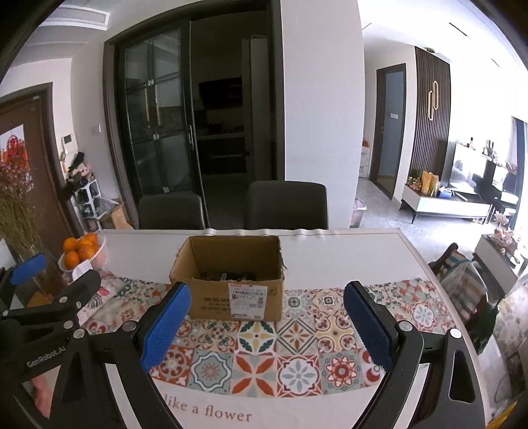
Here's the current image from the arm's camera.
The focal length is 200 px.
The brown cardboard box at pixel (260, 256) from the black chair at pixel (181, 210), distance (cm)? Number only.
50.3
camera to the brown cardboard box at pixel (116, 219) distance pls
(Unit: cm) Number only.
161.1
